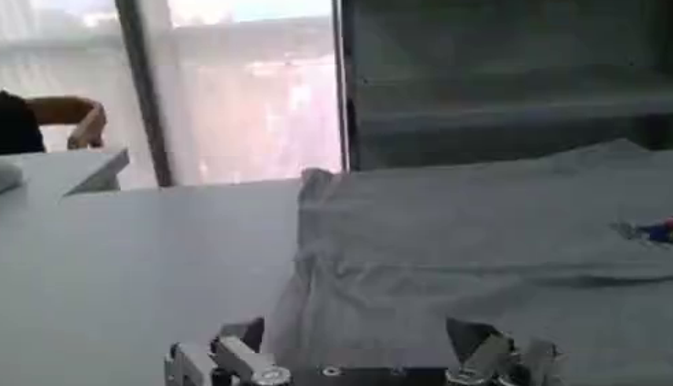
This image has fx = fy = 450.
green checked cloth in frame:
no
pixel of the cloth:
(506, 274)
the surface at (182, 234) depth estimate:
16 in
